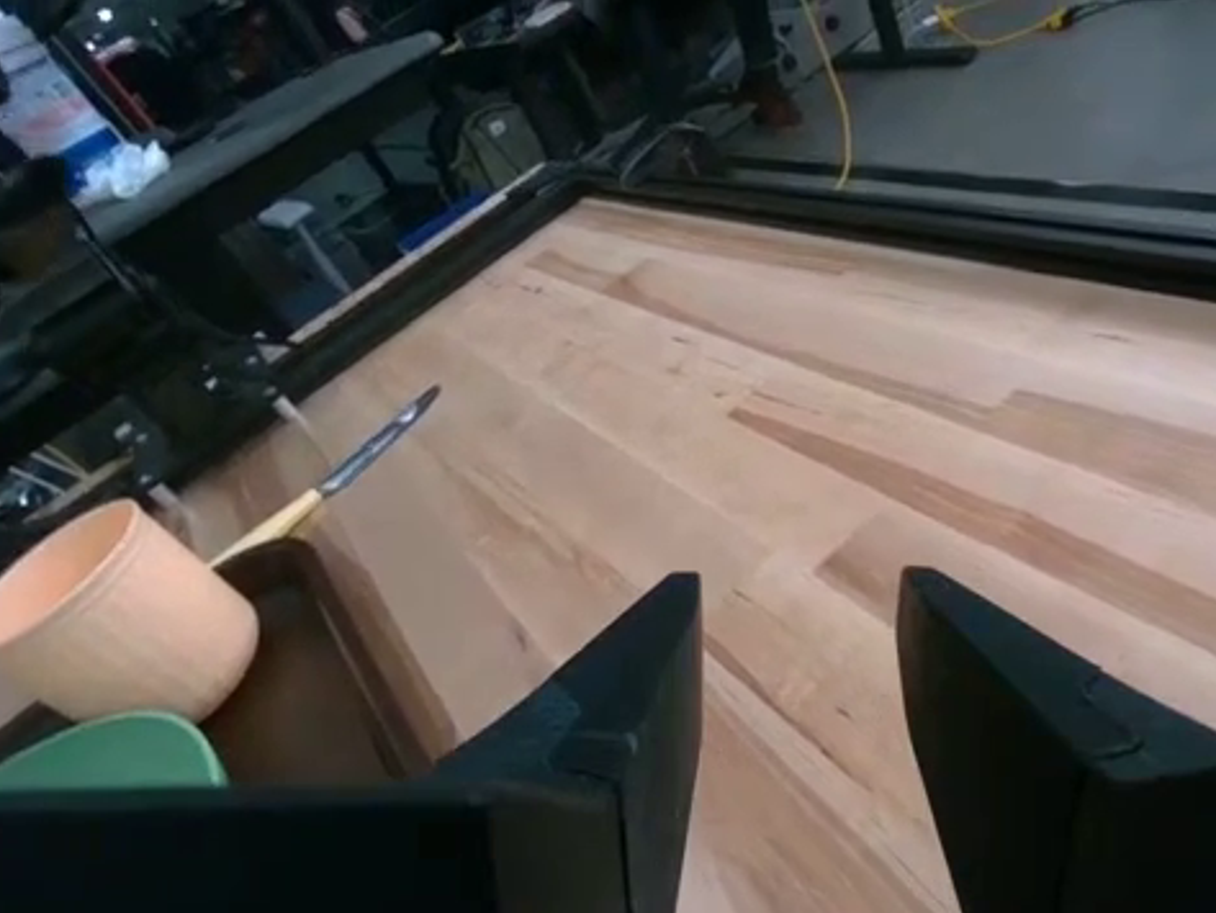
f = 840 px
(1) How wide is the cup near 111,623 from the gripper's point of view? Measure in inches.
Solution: A grasp on the cup near 111,623 requires a jaw opening of about 4.5 inches.
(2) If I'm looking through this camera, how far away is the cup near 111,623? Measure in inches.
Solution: By my estimate, the cup near 111,623 is 13.7 inches from the camera.
